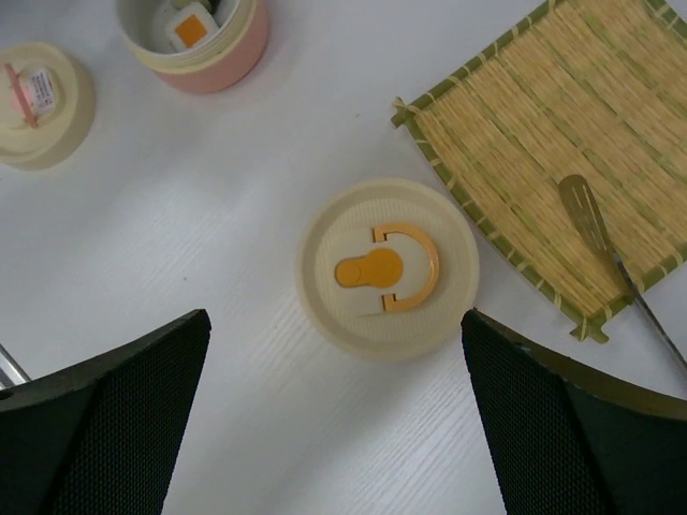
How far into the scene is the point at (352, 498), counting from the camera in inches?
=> 12.2 inches.
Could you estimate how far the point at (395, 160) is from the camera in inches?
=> 13.2 inches.
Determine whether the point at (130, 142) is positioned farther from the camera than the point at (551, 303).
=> Yes.
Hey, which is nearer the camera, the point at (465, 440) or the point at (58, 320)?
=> The point at (465, 440).
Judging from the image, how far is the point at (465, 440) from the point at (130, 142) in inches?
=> 14.6 inches.
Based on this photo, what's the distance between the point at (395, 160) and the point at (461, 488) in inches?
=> 9.9 inches.
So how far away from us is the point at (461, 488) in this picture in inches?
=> 11.8 inches.
